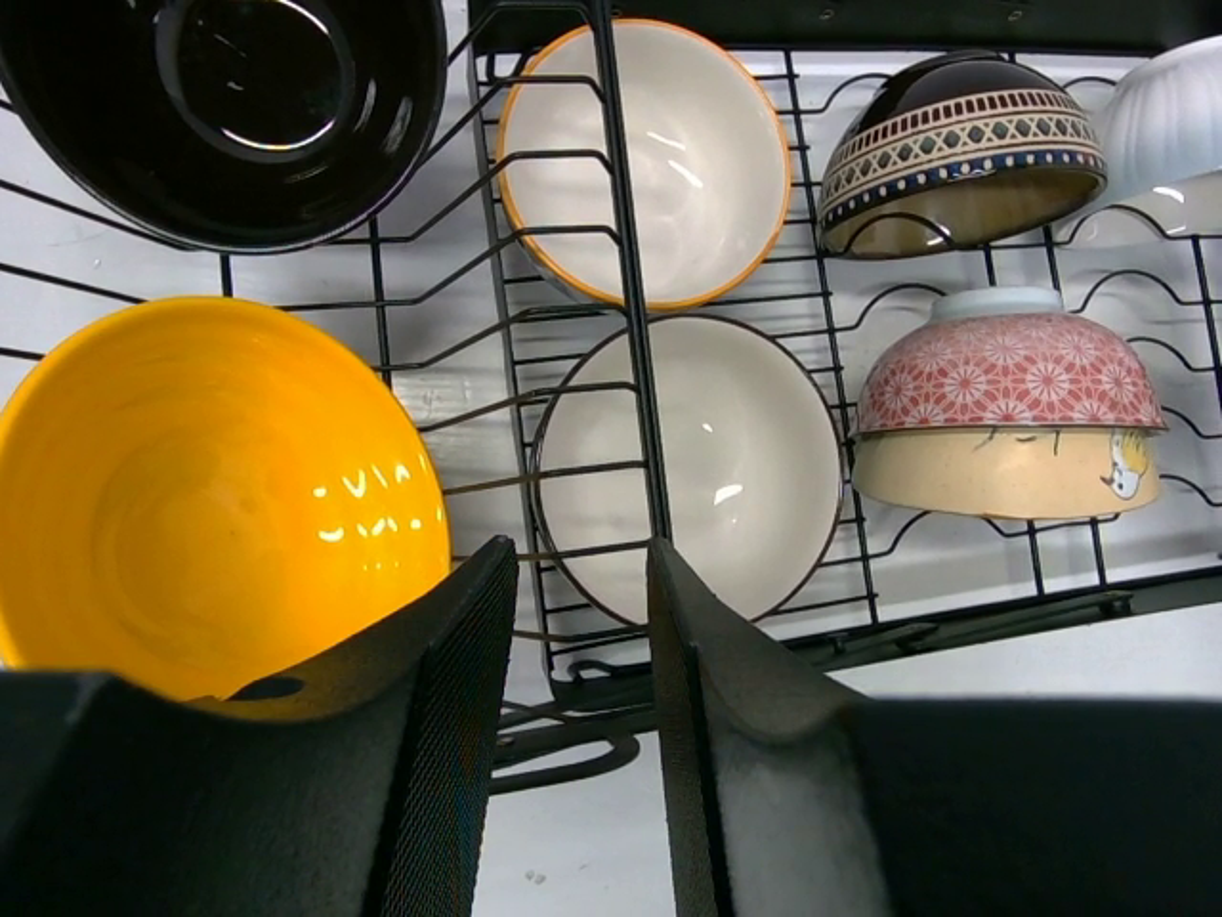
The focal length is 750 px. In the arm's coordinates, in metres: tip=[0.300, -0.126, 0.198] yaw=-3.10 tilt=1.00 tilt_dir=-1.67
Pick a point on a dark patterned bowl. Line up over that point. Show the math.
Dark patterned bowl: at (969, 151)
Going straight down, the gripper lands at: (505, 544)
Gap right in the picture ≈ 0.153 m
Gap up in the picture ≈ 0.143 m
Picture right, in the arm's axes = (cos(yaw), sin(yaw)) = (cos(-3.10), sin(-3.10)) = (-0.999, -0.042)
Picture up, in the arm's axes = (-sin(yaw), cos(yaw)) = (0.042, -0.999)
Move = gap right × picture right + gap up × picture up = 0.153 × (-0.999, -0.042) + 0.143 × (0.042, -0.999) = (-0.147, -0.149) m
Goal = tip + move = (0.300, -0.126) + (-0.147, -0.149) = (0.153, -0.275) m
Distance to move = √((-0.147)² + (-0.149)²) = 0.209 m
Lined up already (within 0.02 m)? 0.209 ≥ 0.02, so no
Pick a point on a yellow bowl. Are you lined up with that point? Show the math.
Yellow bowl: at (222, 491)
Going straight down, the gripper lands at: (505, 544)
Gap right in the picture ≈ -0.089 m
Gap up in the picture ≈ 0.015 m
Picture right, in the arm's axes = (cos(yaw), sin(yaw)) = (cos(-3.10), sin(-3.10)) = (-0.999, -0.042)
Picture up, in the arm's axes = (-sin(yaw), cos(yaw)) = (0.042, -0.999)
Move = gap right × picture right + gap up × picture up = -0.089 × (-0.999, -0.042) + 0.015 × (0.042, -0.999) = (0.090, -0.011) m
Goal = tip + move = (0.300, -0.126) + (0.090, -0.011) = (0.390, -0.137) m
Distance to move = √(0.090² + (-0.011)²) = 0.091 m
Lined up (within 0.02 m)? 0.091 ≥ 0.02, so no
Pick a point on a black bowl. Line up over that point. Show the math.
Black bowl: at (239, 125)
Going straight down, the gripper lands at: (505, 544)
Gap right in the picture ≈ -0.097 m
Gap up in the picture ≈ 0.134 m
Picture right, in the arm's axes = (cos(yaw), sin(yaw)) = (cos(-3.10), sin(-3.10)) = (-0.999, -0.042)
Picture up, in the arm's axes = (-sin(yaw), cos(yaw)) = (0.042, -0.999)
Move = gap right × picture right + gap up × picture up = -0.097 × (-0.999, -0.042) + 0.134 × (0.042, -0.999) = (0.103, -0.130) m
Goal = tip + move = (0.300, -0.126) + (0.103, -0.130) = (0.403, -0.256) m
Distance to move = √(0.103² + (-0.130)²) = 0.166 m
Lined up already (within 0.02 m)? 0.166 ≥ 0.02, so no
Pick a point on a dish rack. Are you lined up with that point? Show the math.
Dish rack: at (430, 291)
Going straight down, the gripper lands at: (505, 544)
Gap right in the picture ≈ -0.036 m
Gap up in the picture ≈ 0.113 m
Picture right, in the arm's axes = (cos(yaw), sin(yaw)) = (cos(-3.10), sin(-3.10)) = (-0.999, -0.042)
Picture up, in the arm's axes = (-sin(yaw), cos(yaw)) = (0.042, -0.999)
Move = gap right × picture right + gap up × picture up = -0.036 × (-0.999, -0.042) + 0.113 × (0.042, -0.999) = (0.041, -0.111) m
Goal = tip + move = (0.300, -0.126) + (0.041, -0.111) = (0.341, -0.237) m
Distance to move = √(0.041² + (-0.111)²) = 0.118 m
Lined up (within 0.02 m)? 0.118 ≥ 0.02, so no
